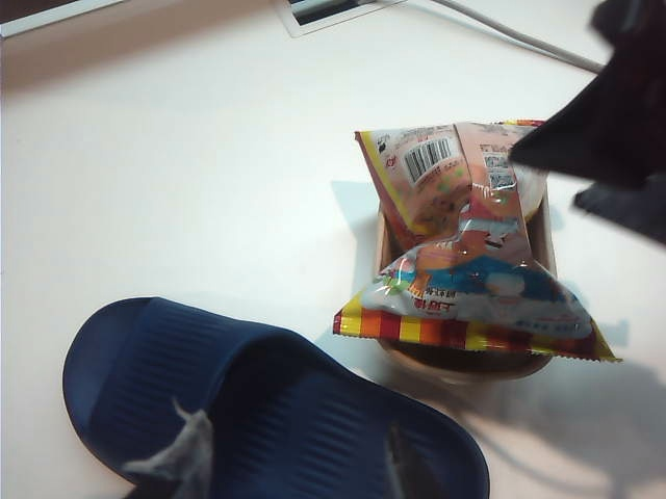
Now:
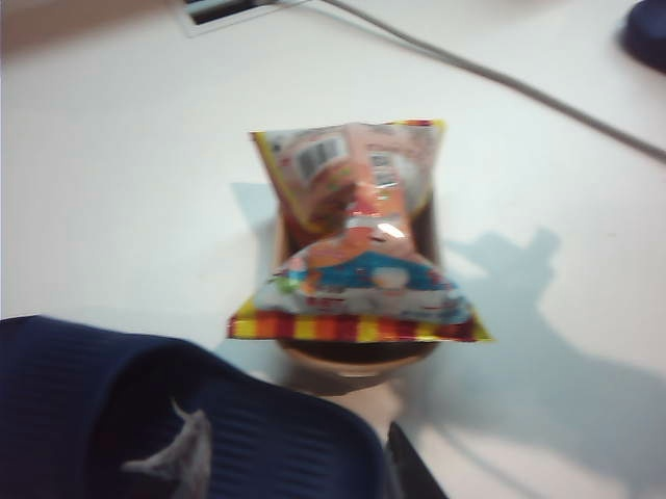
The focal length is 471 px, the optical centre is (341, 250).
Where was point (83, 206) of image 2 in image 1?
[198, 202]
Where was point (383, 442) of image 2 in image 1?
[487, 455]
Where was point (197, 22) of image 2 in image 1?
[299, 22]
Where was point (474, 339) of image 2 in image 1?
[595, 357]
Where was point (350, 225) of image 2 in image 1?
[463, 227]
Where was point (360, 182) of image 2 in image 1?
[474, 183]
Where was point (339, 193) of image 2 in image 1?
[450, 195]
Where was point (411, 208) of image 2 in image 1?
[527, 212]
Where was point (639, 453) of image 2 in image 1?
out of view
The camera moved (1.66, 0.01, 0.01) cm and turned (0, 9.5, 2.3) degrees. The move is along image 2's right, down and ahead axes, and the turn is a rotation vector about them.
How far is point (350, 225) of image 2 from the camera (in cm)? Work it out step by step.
Same point in image 1: (463, 227)
Lens distortion: small
Corrected for the turn = (463, 227) rotated by (0, -9.5, -2.3) degrees = (381, 224)
Shift in x = 381 - 350 = 31 px
Pixels from centre = 381 - 341 = 40 px
Depth = (focal length × move right - pixels from centre × move ahead) / shift = (471 × 1.66 - 40 × 0.01) / 31 = (781.86 - 0.4) / 31 = 781.46 / 31 = 25.2 cm
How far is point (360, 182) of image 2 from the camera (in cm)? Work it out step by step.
Same point in image 1: (474, 183)
Lens distortion: small
Corrected for the turn = (474, 183) rotated by (0, -9.5, -2.3) degrees = (390, 182)
Shift in x = 390 - 360 = 30 px
Pixels from centre = 390 - 341 = 49 px
Depth = (focal length × move right - pixels from centre × move ahead) / shift = (471 × 1.66 - 49 × 0.01) / 30 = (781.86 - 0.49) / 30 = 781.37 / 30 = 26.0 cm
